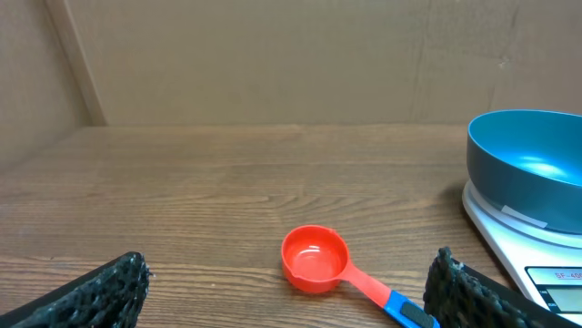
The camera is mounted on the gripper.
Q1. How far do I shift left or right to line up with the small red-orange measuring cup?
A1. About 1.0 inches to the right, I think.

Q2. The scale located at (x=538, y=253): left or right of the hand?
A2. I'm going with right.

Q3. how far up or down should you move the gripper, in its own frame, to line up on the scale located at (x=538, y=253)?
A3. The up/down move of the end effector in its own frame that lines it up with the scale located at (x=538, y=253) is 4.7 inches down.

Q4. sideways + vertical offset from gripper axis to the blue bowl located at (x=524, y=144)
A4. It's 11.3 inches to the right and 2.5 inches down in the gripper's frame.

